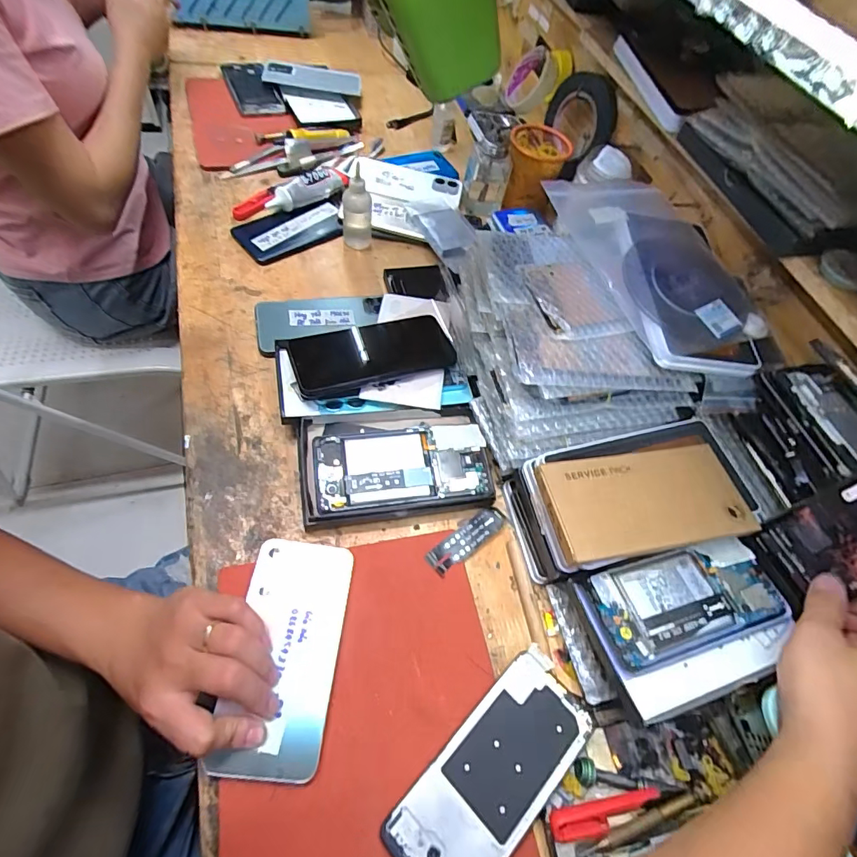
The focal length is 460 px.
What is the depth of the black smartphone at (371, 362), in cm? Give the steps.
Edge pixels: (292, 372), (451, 341)
Physical size parallel to the image plane ≈ 16.9 cm
Apparent size = √((451 − 292)² + (372 − 341)²) = 162 px
Distance from the camera = focal length × physical size ÷ apparent size = 460 × 16.9 ÷ 162 = 48.0 cm
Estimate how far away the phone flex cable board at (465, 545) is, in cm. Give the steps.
Edge pixels: (432, 568), (501, 512)
Physical size parallel to the image plane ≈ 8.2 cm
Apparent size = √((501 − 432)² + (568 − 512)²) = 89 px
Distance from the camera = focal length × physical size ÷ apparent size = 460 × 8.2 ÷ 89 = 42.4 cm
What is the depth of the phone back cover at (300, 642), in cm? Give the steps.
Edge pixels: (299, 541), (256, 781)
Physical size parallel to the image plane ≈ 18.3 cm
Apparent size = √((299 − 256)² + (781 − 541)²) = 244 px
Distance from the camera = focal length × physical size ÷ apparent size = 460 × 18.3 ÷ 244 = 34.5 cm
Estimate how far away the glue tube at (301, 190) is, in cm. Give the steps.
Edge pixels: (265, 208), (347, 176)
Physical size parallel to the image plane ≈ 11.8 cm
Apparent size = √((347 − 265)² + (208 − 176)²) = 88 px
Distance from the camera = focal length × physical size ÷ apparent size = 460 × 11.8 ÷ 88 = 61.7 cm
